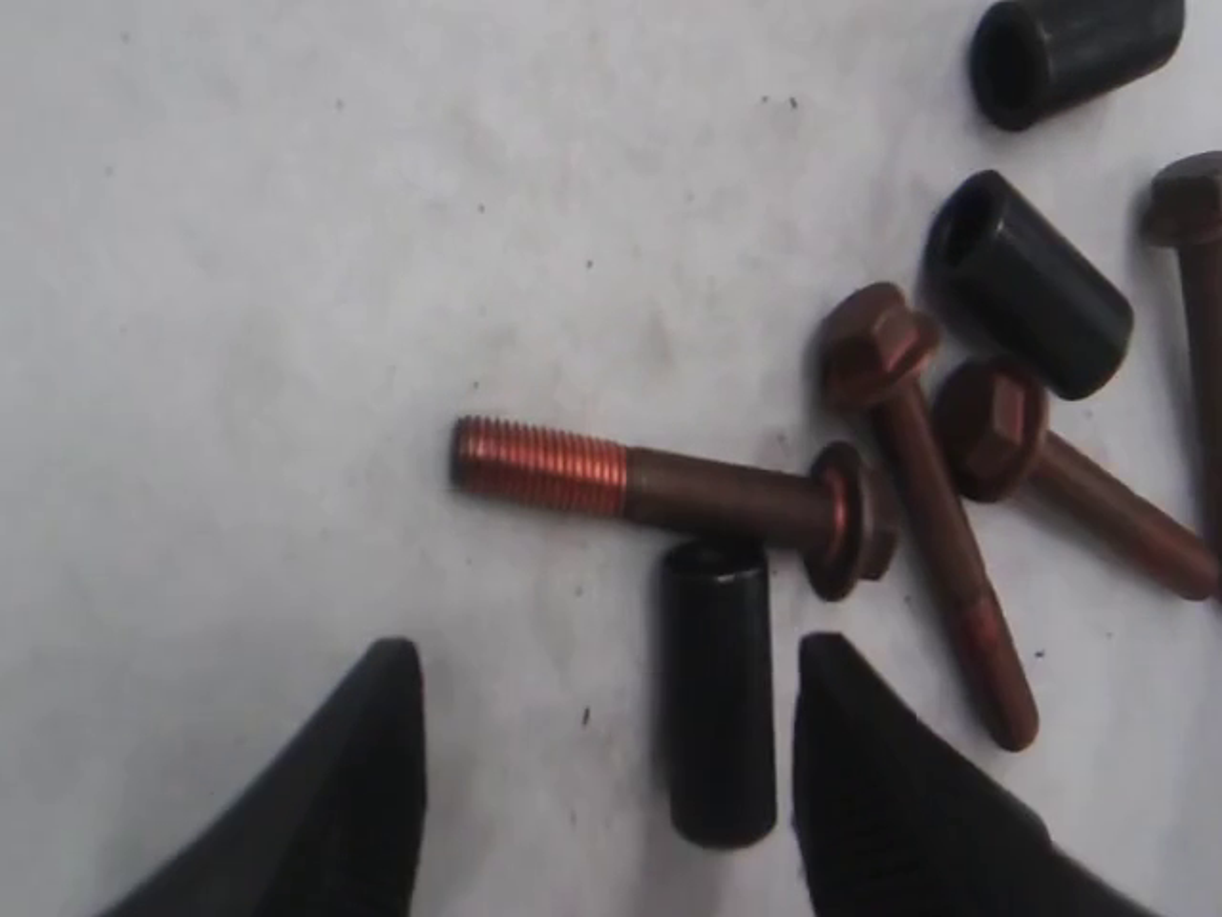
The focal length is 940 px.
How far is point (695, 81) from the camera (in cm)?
13.4
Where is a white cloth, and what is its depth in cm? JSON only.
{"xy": [231, 287], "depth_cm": 11.4}
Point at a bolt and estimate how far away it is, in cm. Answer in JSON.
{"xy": [669, 501], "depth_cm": 12.9}
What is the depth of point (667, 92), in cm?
13.3
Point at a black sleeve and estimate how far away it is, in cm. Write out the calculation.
Position in the image: (720, 690)
Opposite edges: (708, 541), (718, 848)
Apparent size = √((718 − 708)² + (848 − 541)²) = 307 px
Real size ≈ 4.2 cm
Distance from the camera = focal length × real size ÷ apparent size = 940 × 4.2 ÷ 307 = 12.9 cm
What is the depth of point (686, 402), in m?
0.137
